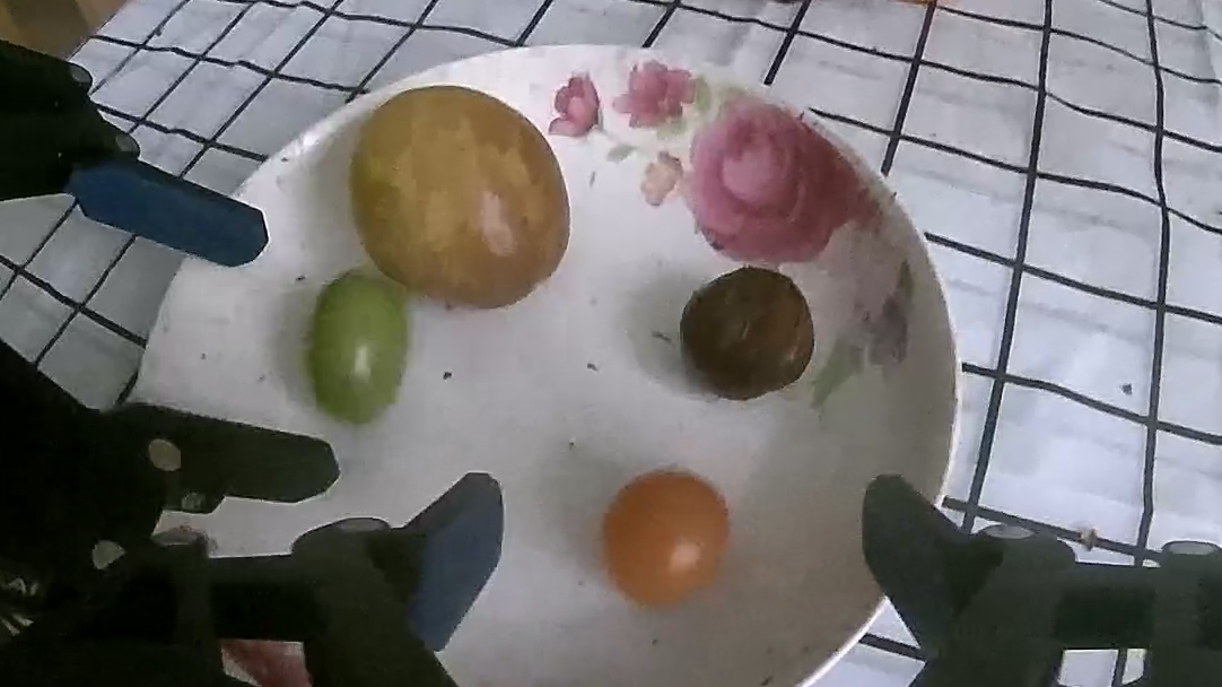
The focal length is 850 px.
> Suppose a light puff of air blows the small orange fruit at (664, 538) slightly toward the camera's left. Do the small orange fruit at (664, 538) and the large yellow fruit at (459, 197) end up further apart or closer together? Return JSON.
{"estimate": "closer together"}
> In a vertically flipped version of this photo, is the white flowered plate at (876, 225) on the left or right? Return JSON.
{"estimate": "right"}
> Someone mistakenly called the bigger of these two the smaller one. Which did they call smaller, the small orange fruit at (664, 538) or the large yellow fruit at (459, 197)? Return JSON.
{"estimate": "the large yellow fruit"}
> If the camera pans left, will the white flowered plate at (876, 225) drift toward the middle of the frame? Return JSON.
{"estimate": "no"}
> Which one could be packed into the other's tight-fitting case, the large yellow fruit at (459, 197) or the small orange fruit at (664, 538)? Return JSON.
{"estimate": "the small orange fruit"}
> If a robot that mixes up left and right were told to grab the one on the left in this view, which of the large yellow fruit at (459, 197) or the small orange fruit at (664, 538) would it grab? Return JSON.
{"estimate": "the small orange fruit"}
